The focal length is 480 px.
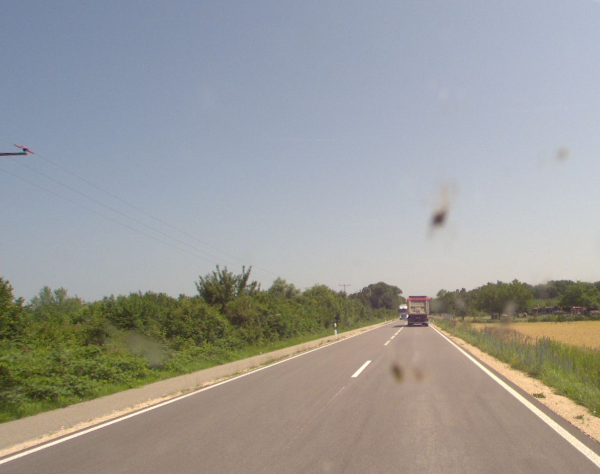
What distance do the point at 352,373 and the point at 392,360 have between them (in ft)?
11.5

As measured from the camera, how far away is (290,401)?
28.6 ft

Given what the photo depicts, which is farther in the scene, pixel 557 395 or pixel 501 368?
pixel 501 368

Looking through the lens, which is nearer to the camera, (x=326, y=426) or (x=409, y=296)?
(x=326, y=426)

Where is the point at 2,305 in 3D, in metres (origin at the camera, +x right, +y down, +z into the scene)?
(-14.26, 3.62, 27.87)

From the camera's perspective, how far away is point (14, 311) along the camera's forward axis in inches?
1152

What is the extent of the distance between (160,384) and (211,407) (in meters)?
7.20

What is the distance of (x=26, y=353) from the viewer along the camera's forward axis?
13899 mm

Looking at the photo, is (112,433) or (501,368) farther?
(501,368)

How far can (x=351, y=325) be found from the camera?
69.2 meters

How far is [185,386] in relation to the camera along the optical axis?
1385 centimetres

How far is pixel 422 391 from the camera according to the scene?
29.1ft

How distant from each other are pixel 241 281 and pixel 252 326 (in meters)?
14.6

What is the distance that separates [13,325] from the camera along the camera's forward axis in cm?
2913

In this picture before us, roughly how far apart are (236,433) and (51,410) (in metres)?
7.33

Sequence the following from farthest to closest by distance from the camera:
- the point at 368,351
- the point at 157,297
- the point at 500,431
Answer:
the point at 157,297 → the point at 368,351 → the point at 500,431

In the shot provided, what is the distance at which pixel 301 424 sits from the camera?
6.66 m

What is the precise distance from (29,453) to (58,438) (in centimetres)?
87

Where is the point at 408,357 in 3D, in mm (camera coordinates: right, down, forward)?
(3835, 4097, 16151)

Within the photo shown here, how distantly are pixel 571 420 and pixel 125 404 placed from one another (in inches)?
384

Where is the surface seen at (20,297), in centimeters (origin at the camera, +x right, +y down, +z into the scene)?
(-1445, 349, 2993)

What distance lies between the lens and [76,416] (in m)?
10.5

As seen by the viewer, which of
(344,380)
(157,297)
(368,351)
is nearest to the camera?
(344,380)
